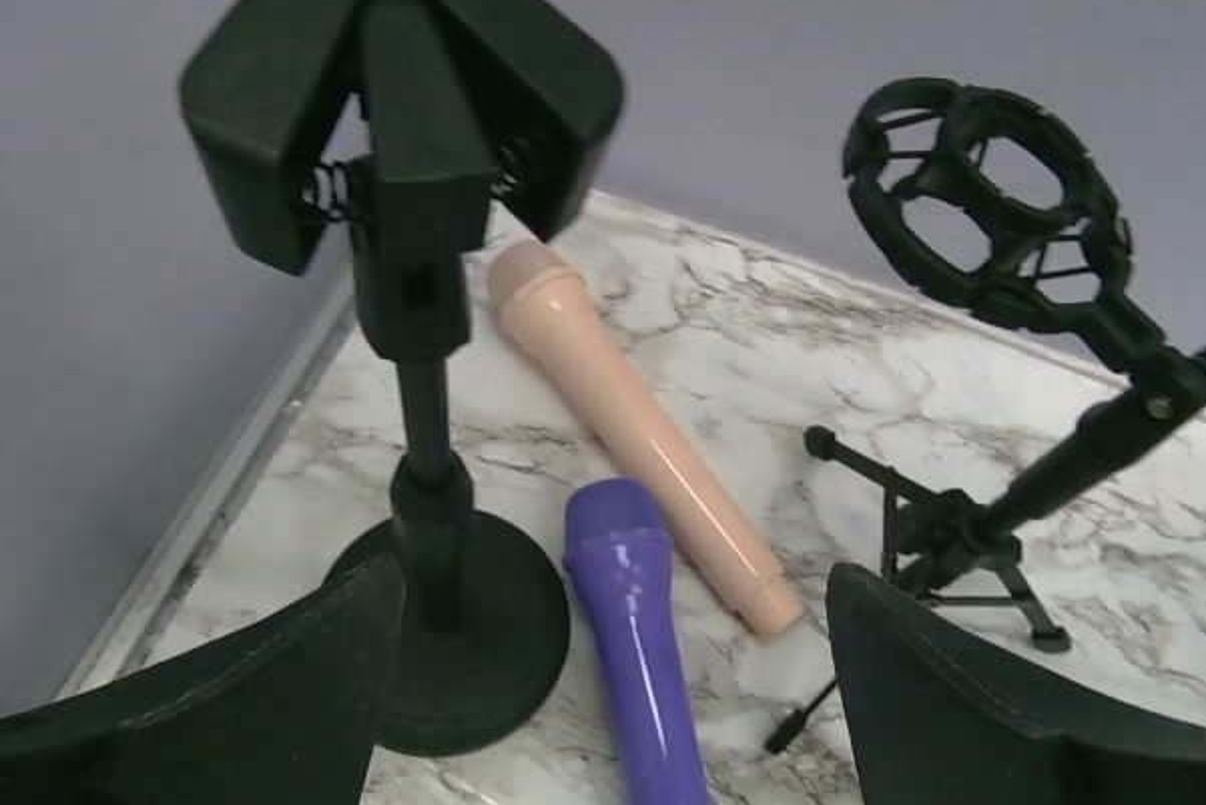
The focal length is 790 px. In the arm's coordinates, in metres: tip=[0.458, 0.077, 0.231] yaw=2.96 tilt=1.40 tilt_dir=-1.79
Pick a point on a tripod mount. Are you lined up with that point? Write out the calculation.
Tripod mount: pixel (488, 99)
Spot straight below the gripper: (530, 774)
Error right in the picture ≈ -0.029 m
Error up in the picture ≈ 0.031 m
Picture right, in the arm's axes = (cos(yaw), sin(yaw)) = (cos(2.96), sin(2.96)) = (-0.984, 0.181)
Picture up, in the arm's axes = (-sin(yaw), cos(yaw)) = (-0.181, -0.984)
Move = error right × picture right + error up × picture up = -0.029 × (-0.984, 0.181) + 0.031 × (-0.181, -0.984) = (0.023, -0.036) m
New position = tip + move = (0.458, 0.077) + (0.023, -0.036) = (0.481, 0.041) m
Length of the move = √(0.023² + (-0.036)²) = 0.043 m
Lined up (within 0.02 m)? 0.043 ≥ 0.02, so no
